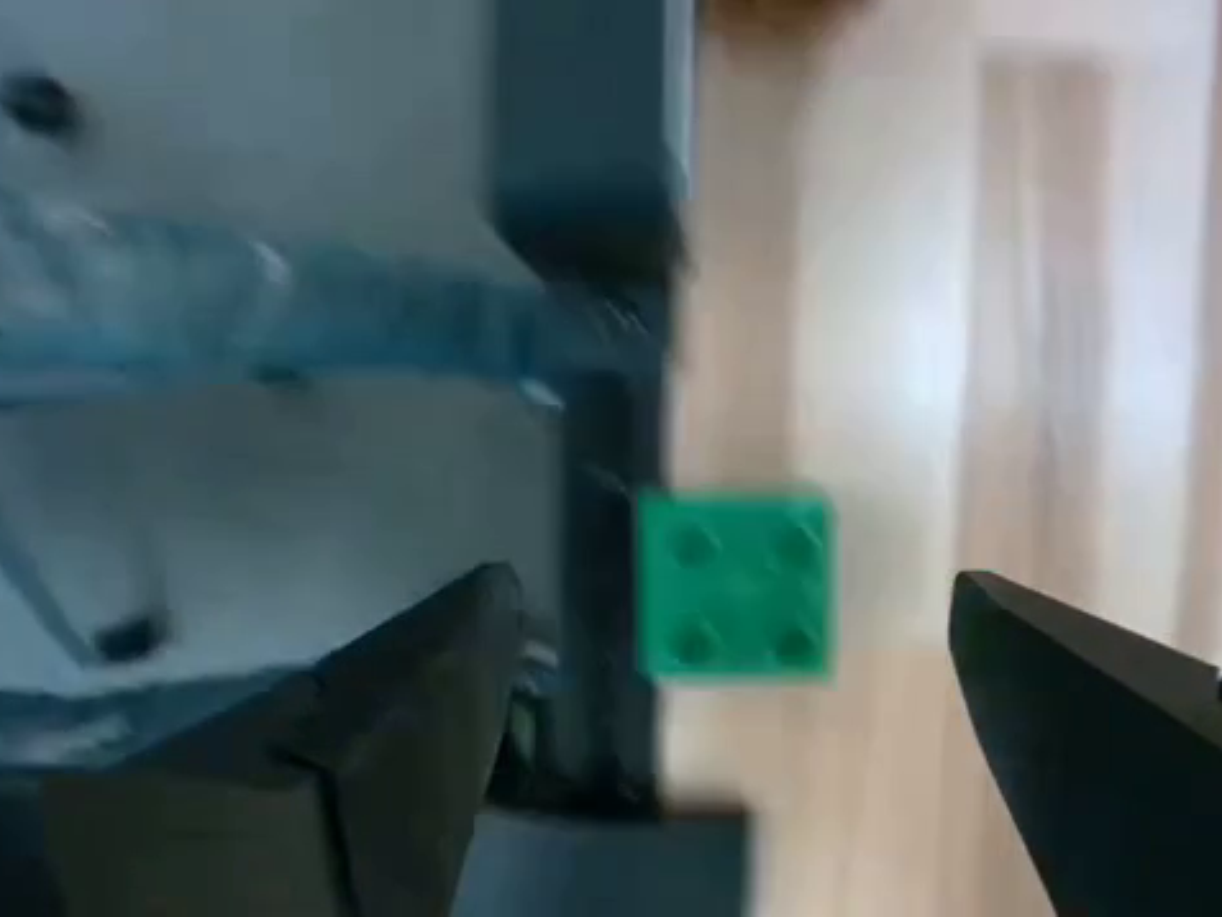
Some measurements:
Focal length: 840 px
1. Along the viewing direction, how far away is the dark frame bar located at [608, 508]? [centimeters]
Estimated at 15.6 cm.
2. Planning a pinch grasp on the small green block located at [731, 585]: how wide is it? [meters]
Just about 0.033 m.
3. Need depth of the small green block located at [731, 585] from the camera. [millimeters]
The small green block located at [731, 585] sits about 139 mm away.
